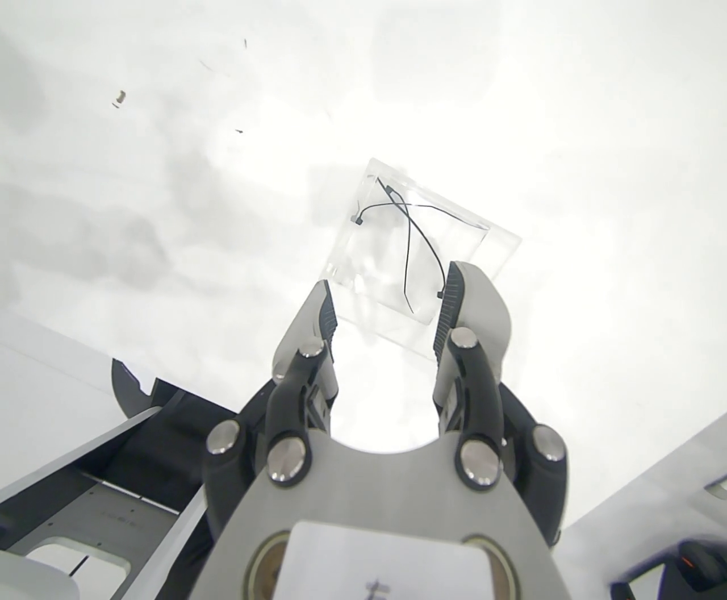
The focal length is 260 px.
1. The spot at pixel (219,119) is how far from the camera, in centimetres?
I'd say 16.3 cm.
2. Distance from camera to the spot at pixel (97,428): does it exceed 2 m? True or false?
false
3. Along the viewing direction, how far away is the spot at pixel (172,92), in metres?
0.159 m.
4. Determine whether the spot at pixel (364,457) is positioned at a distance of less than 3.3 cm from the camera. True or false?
false
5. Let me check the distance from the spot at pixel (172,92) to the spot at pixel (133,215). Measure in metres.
They're about 0.092 m apart.
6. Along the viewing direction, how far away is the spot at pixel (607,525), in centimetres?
It's 120.3 cm away.
